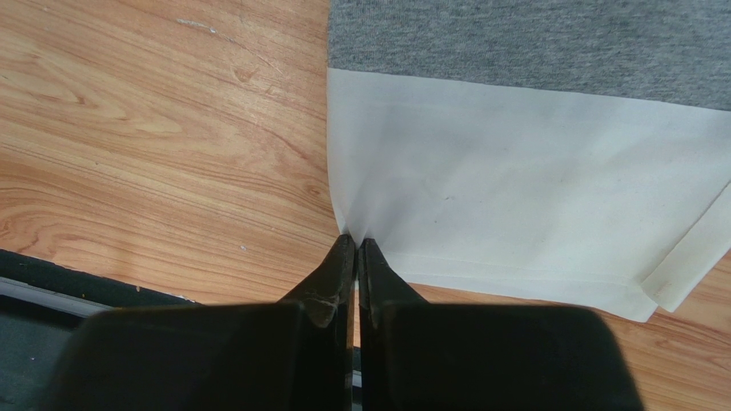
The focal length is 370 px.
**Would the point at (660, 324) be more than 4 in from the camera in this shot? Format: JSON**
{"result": true}

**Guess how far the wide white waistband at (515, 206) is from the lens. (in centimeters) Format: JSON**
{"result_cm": 14.1}

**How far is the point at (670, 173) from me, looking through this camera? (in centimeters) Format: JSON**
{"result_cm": 13.3}

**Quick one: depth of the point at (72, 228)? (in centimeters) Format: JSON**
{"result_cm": 15.5}

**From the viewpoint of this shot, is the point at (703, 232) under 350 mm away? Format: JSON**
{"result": true}

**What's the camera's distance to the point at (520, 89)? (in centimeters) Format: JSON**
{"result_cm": 12.1}

